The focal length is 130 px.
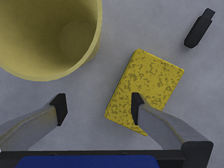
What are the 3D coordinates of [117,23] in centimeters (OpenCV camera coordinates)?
(0.8, -8.8, 18.9)

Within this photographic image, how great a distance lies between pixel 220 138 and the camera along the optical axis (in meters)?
0.214

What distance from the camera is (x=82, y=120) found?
0.213m

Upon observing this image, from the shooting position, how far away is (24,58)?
11.3 centimetres

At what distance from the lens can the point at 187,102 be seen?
0.206 meters

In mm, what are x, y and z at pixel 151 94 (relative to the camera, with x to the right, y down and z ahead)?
(52, 15, 174)

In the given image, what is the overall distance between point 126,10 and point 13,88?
0.215 metres

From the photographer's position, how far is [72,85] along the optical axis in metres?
0.204

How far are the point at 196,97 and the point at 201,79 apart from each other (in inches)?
1.11

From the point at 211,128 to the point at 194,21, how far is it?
0.167 metres

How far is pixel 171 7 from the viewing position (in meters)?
0.185

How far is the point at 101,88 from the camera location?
0.204 meters

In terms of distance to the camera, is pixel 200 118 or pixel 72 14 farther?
pixel 200 118

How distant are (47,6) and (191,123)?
256 millimetres

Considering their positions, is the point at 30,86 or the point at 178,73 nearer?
the point at 178,73

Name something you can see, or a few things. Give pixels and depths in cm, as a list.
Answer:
- plug (199, 29): 18.0 cm
- sponge (145, 82): 17.2 cm
- cup (39, 29): 14.6 cm

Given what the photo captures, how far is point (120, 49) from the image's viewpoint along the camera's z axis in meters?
0.195
